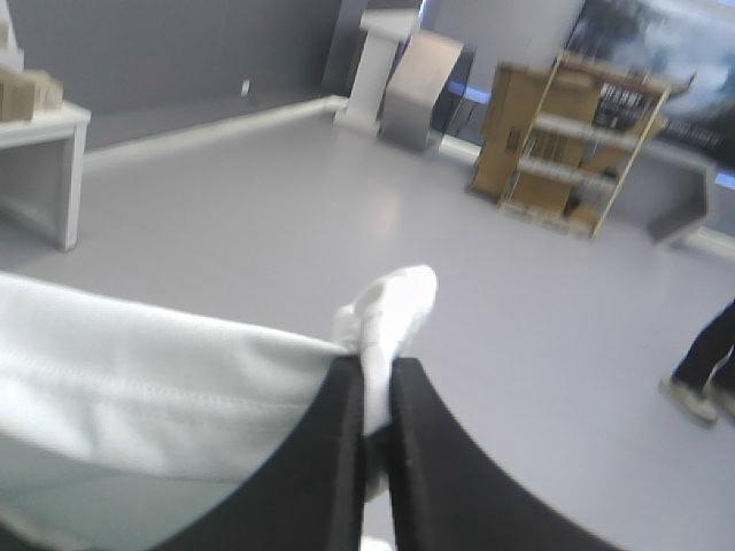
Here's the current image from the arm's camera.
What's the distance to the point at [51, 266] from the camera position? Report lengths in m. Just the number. 2.263
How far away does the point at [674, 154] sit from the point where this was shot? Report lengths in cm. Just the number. 455.9
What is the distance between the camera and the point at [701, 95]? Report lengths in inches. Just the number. 180.6
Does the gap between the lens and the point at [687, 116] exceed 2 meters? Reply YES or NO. YES
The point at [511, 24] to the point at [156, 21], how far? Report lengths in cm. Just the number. 292.0
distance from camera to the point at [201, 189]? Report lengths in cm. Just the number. 325.9
